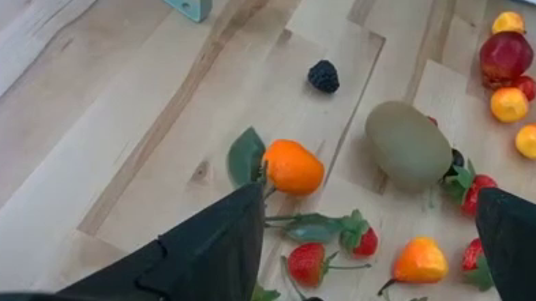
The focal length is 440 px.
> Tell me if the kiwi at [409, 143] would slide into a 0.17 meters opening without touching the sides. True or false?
True.
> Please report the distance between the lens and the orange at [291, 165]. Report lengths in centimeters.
Approximately 28.6 centimeters.
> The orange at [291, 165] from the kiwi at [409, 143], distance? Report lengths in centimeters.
Approximately 9.0 centimeters.
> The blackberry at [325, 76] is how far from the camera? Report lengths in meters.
Approximately 0.357 meters.
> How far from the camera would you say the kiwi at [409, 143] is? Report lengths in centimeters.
Approximately 31.9 centimeters.
